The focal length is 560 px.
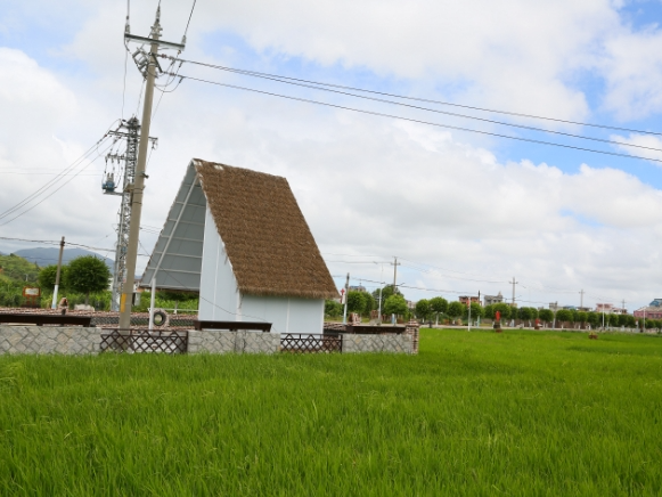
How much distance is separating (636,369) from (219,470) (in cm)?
1281

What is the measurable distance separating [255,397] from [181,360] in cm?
407

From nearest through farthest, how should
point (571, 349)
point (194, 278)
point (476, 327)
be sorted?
point (194, 278), point (571, 349), point (476, 327)

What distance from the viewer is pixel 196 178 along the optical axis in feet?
54.4

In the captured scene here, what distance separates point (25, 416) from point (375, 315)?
149 ft

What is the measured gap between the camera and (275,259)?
1600cm

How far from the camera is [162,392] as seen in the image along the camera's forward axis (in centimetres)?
660

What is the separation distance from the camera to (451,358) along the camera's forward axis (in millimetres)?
14293

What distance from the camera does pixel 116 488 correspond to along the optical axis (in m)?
3.58

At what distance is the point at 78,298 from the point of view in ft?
125

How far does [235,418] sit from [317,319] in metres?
11.1

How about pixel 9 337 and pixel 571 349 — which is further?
pixel 571 349

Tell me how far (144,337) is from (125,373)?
13.1ft

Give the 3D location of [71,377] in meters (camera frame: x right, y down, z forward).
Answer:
(-3.56, 1.77, 7.54)

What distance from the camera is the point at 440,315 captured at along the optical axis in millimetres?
69483

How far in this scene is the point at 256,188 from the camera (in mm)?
17783

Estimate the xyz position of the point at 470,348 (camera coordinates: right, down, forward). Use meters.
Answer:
(5.19, 3.73, 20.92)

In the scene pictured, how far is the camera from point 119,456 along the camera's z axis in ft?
13.6

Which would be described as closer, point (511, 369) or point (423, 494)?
point (423, 494)

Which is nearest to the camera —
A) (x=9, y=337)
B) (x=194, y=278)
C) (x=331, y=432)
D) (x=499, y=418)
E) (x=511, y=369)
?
(x=331, y=432)

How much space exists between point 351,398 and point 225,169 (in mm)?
11882

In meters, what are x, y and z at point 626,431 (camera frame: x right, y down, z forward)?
(3.11, 1.93, 5.94)
